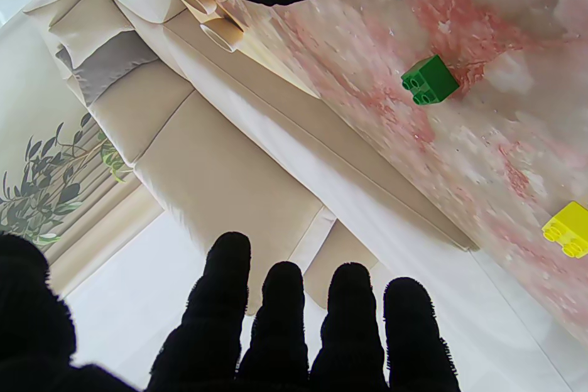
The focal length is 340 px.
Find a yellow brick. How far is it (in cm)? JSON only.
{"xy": [577, 228], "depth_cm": 24.4}
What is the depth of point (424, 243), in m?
0.512
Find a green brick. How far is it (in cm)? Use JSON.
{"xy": [428, 80], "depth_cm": 26.0}
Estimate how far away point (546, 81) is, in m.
0.193
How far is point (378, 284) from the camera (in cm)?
51.7
